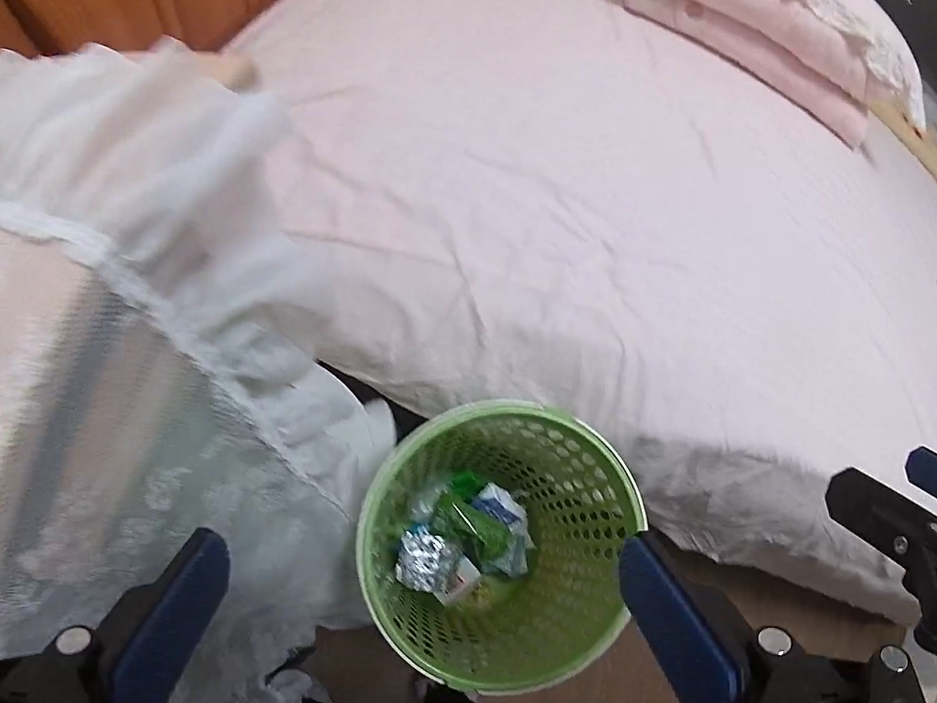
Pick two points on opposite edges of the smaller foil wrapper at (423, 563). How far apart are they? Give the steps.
Real size ≈ 7.4 cm
Opposite edges: (412, 588), (437, 535)
Size in the image = sqrt((437 - 412)^2 + (588 - 535)^2) = 59 px
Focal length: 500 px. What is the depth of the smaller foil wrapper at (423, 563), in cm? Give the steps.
Distance from the camera = focal length * real size / size in the image = 500 * 7.4 / 59 = 62.7 cm
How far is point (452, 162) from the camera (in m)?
0.538
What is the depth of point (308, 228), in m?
0.504
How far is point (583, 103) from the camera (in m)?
0.593
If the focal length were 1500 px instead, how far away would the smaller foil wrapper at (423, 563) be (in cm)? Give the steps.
Distance from the camera = focal length * real size / size in the image = 1500 * 7.4 / 59 = 188.1 cm
